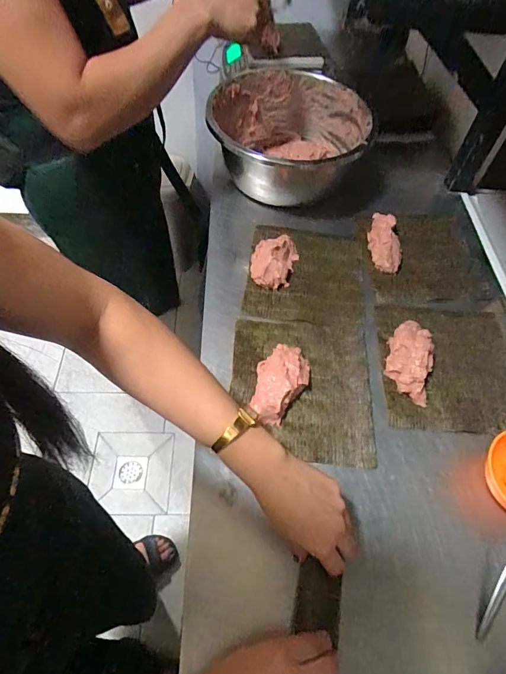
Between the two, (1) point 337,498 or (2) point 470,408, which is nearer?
(1) point 337,498

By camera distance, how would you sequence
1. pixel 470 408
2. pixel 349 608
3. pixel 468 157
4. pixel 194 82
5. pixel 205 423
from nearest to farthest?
pixel 205 423, pixel 349 608, pixel 470 408, pixel 468 157, pixel 194 82

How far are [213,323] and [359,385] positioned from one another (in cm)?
24.1

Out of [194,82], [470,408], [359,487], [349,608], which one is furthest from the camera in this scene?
[194,82]

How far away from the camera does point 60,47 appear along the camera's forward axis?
0.472 m

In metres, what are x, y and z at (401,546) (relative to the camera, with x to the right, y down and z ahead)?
(0.168, 0.237, 0.452)

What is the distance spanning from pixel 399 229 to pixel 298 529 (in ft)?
1.726

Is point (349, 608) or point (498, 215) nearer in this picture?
point (349, 608)

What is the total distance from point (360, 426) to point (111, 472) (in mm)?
1009

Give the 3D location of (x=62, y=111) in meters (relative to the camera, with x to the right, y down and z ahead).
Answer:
(-0.245, -0.290, 0.513)

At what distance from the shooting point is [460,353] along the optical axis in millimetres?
590

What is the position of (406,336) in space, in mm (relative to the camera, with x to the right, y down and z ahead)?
(220, -1, 572)

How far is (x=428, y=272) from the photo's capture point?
673 millimetres

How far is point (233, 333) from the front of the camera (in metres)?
0.622

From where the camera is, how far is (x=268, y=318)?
24.22 inches

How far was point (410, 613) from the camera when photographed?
0.420 meters

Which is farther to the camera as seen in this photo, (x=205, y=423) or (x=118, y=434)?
(x=118, y=434)

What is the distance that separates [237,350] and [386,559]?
314mm

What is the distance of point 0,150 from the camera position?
0.698 meters

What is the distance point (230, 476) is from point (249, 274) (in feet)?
1.037

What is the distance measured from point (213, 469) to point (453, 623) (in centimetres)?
29.8

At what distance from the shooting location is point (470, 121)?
0.677 meters

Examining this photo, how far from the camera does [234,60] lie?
3.463 ft
